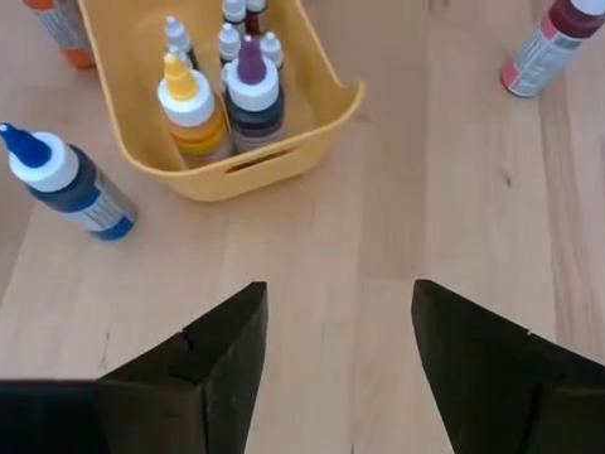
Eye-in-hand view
Q: Would going 6 centimeters forward take the gripper's fingertips beyond the yellow-capped bottle at [187, 107]?
(1) No
(2) Yes
A: (1)
Q: Will a move to the left bring the gripper farther from the yellow-capped bottle at [187, 107]?
(1) No
(2) Yes
A: (1)
Q: Will moving the gripper forward by 30 centimeters overshoot the purple-capped bottle at [253, 93] at the fingertips?
(1) No
(2) Yes
A: (2)
Q: is the purple-capped bottle at [253, 93] on the left of the claw?
(1) No
(2) Yes
A: (2)
Q: Up or down: which image direction moves the gripper toward the yellow-capped bottle at [187, 107]?
(1) down
(2) up
A: (2)
